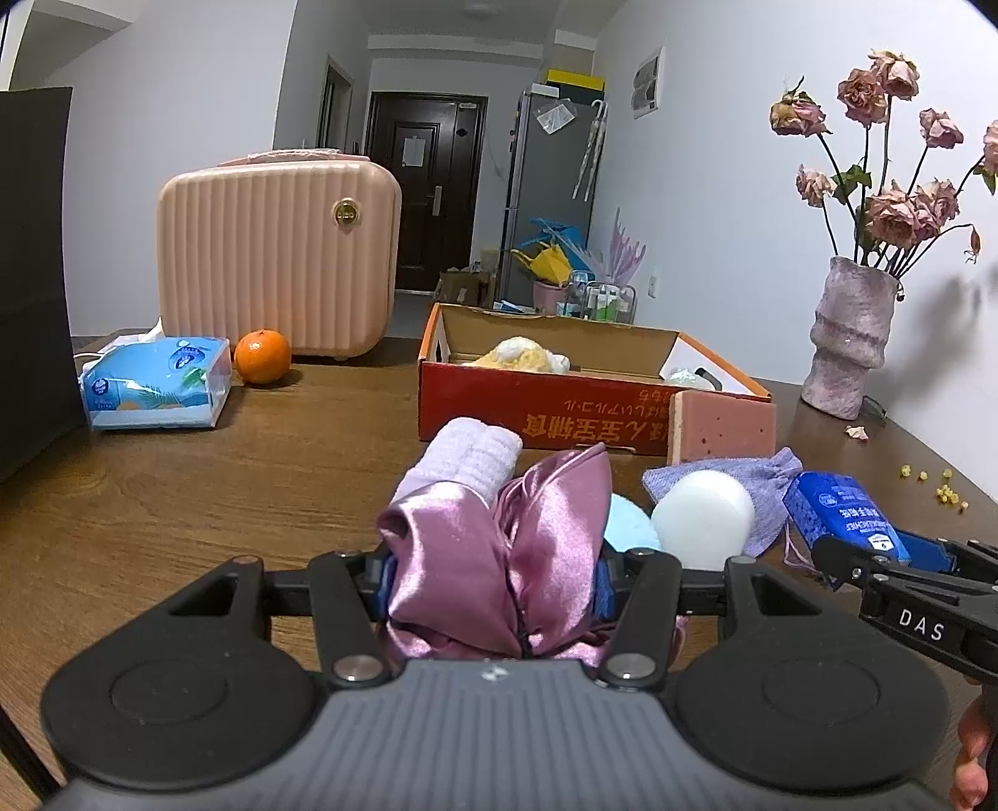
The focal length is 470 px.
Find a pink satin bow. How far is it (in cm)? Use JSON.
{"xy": [497, 581], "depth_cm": 11.1}
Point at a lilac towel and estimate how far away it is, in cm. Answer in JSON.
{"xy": [767, 480], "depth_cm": 30.2}
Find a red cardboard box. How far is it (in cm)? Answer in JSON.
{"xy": [615, 395], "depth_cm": 37.2}
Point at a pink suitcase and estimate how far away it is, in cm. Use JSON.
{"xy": [285, 243], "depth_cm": 45.0}
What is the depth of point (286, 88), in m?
2.016
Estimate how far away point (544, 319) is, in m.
0.569
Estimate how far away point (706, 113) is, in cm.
132.6
